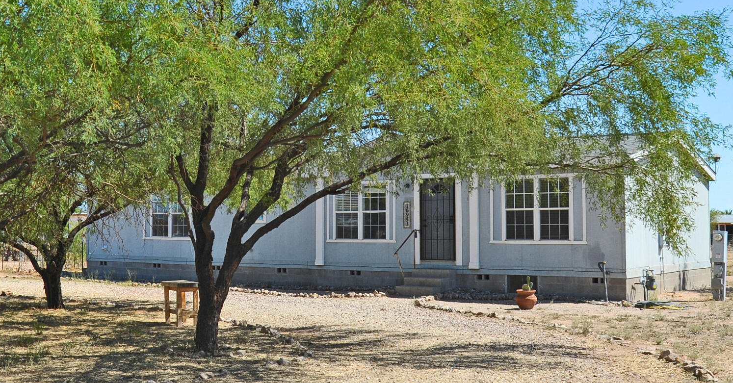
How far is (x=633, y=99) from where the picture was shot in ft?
35.9

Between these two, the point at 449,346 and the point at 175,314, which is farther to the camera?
the point at 175,314

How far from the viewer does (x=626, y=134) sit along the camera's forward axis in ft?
36.8

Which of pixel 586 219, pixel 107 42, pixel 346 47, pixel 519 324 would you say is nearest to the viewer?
pixel 107 42

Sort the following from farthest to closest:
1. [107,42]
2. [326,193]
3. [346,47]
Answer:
[326,193] → [346,47] → [107,42]

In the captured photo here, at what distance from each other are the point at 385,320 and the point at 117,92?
31.7ft

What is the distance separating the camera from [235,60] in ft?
25.5

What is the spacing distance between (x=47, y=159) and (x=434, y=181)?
9030 millimetres

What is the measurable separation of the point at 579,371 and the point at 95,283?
17.6 metres

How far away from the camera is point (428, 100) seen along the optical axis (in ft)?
27.7

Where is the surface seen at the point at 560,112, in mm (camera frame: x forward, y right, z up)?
(11113, 2379, 967)

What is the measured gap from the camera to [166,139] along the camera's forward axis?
708 cm

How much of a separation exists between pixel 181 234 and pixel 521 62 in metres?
17.6

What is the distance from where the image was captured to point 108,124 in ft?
22.0

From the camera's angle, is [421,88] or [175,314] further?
[175,314]

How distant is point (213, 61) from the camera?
7.18m

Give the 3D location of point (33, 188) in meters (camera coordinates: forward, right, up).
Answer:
(9.60, -3.95, 0.06)

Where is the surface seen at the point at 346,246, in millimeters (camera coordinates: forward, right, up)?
(22608, -559, -1474)

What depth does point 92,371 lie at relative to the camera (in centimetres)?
941

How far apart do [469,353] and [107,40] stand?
22.5 feet

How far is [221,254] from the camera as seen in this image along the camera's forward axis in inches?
975

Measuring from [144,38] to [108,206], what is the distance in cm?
734

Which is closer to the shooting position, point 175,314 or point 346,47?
point 346,47
